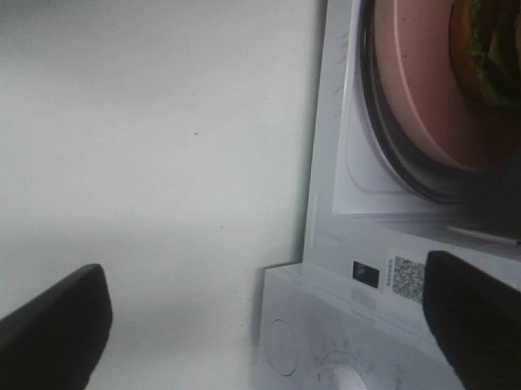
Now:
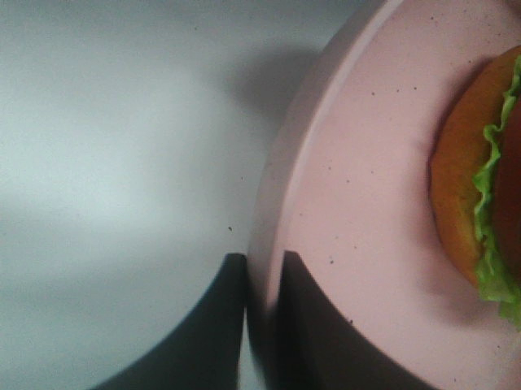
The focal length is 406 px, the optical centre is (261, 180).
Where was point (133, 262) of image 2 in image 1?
[128, 166]
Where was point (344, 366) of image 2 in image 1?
on the gripper
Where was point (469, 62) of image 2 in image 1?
out of view
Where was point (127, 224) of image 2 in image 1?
[117, 141]
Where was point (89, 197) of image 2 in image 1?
[86, 125]
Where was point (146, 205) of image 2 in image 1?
[128, 126]
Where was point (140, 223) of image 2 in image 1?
[126, 140]
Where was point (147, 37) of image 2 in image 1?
[101, 11]
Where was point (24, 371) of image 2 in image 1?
[72, 238]
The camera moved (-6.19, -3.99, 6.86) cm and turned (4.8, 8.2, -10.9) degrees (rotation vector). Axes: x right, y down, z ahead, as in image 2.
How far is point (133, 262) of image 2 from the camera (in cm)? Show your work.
In image 1: (128, 166)
Lens distortion: small
Corrected for the turn = (128, 166) rotated by (-4.8, -8.2, 10.9) degrees = (63, 168)
Shift in y = 168 − 262 = -94 px
Pixels from centre = 168 − 180 = -12 px
Depth = (focal length × move down − pixels from centre × move ahead) ÷ shift = (406 × (-3.99) − (-12) × 6.86) ÷ (-94) = (-1619.94 − (-82.32)) ÷ (-94) = -1537.62 ÷ (-94) = 16.4 cm
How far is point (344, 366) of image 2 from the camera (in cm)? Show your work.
In image 1: it moves with the camera, so can't triangulate
Depth ≈ 6.5 cm
